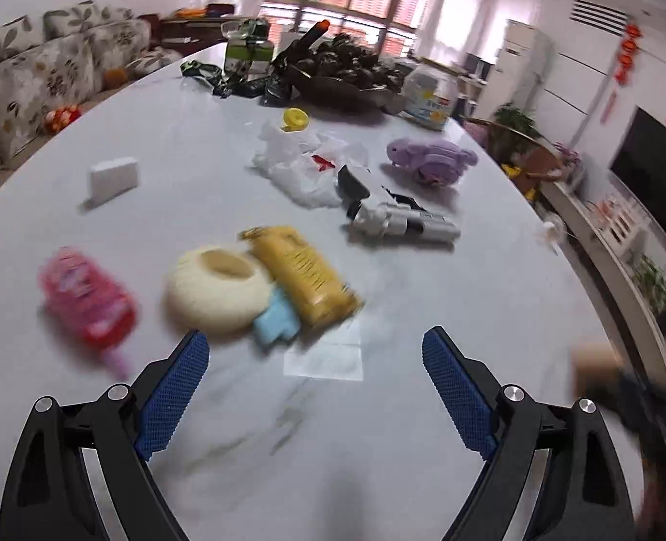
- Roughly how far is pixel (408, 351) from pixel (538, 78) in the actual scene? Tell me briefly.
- Pixel (408, 351) and pixel (538, 78) are 357.9 centimetres apart.
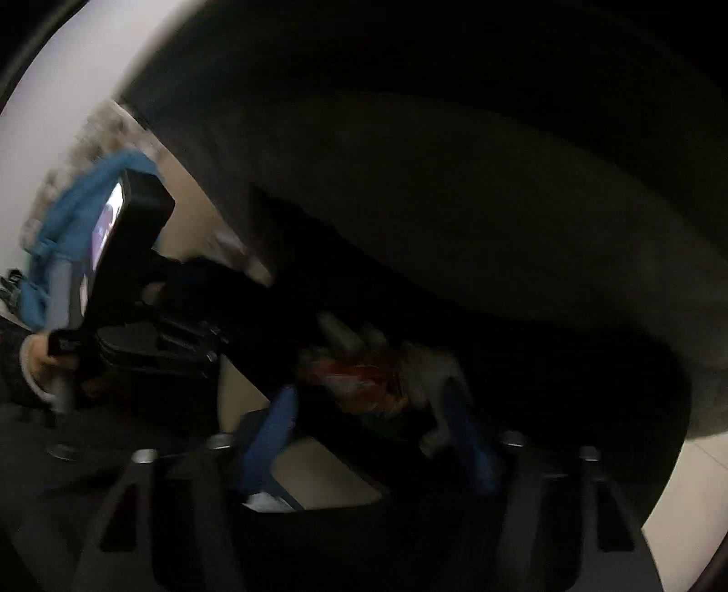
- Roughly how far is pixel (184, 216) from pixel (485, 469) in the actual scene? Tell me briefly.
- Pixel (184, 216) and pixel (485, 469) are 79.5 centimetres apart.
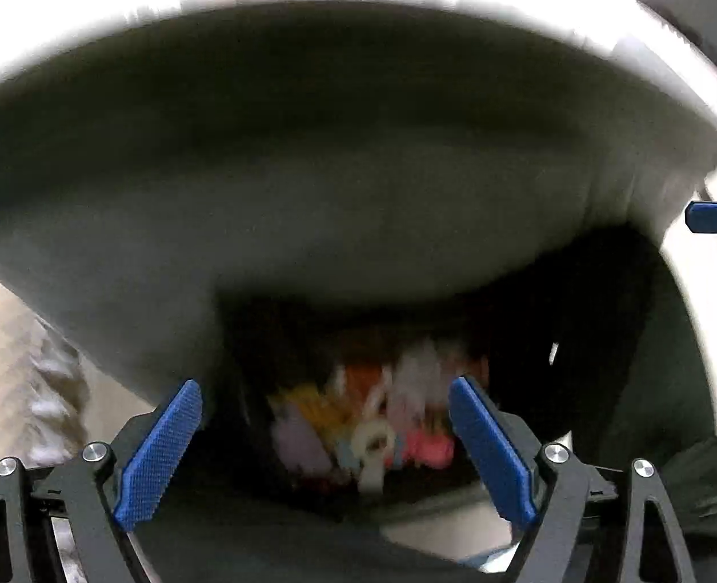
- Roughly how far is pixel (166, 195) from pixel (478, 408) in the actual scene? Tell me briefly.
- Pixel (166, 195) and pixel (478, 408) are 17.2 centimetres apart.
